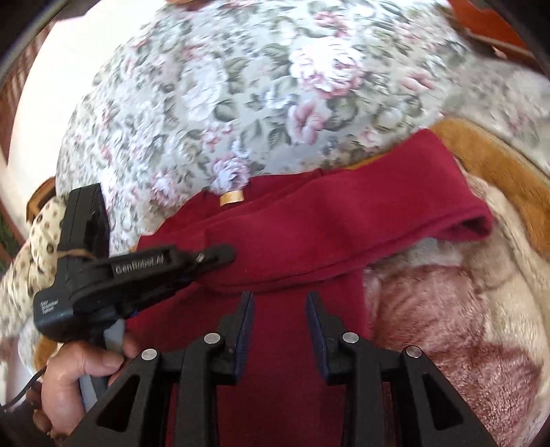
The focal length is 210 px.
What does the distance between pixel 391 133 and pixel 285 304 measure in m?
0.284

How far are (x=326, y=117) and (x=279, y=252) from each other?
23.0 cm

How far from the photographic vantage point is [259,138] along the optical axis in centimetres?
30.2

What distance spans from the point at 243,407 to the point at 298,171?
309 millimetres

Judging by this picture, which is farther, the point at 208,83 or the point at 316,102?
the point at 208,83

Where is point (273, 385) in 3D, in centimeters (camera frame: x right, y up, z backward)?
(-0.2, -7.9, -10.0)

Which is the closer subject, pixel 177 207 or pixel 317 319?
pixel 317 319

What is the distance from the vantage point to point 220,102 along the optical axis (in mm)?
298

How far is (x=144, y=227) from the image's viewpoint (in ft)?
1.426

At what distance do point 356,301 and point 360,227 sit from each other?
0.167 feet

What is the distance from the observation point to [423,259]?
120mm

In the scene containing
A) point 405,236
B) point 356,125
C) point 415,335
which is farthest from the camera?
point 356,125

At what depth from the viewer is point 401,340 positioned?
0.306ft

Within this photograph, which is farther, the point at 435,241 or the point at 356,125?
the point at 356,125

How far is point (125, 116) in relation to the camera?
34.1 centimetres

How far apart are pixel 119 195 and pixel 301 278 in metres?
0.525

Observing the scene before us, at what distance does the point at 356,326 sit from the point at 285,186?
22.3 centimetres

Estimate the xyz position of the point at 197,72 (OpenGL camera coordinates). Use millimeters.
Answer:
(-151, 324, -283)

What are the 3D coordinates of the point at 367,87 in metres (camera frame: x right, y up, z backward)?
(0.133, 0.231, -0.228)

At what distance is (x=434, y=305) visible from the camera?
0.096 metres

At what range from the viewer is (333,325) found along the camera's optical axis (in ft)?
0.287

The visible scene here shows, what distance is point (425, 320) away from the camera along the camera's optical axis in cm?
9.3

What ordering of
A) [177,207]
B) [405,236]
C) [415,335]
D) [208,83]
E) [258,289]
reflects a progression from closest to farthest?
1. [415,335]
2. [405,236]
3. [258,289]
4. [208,83]
5. [177,207]
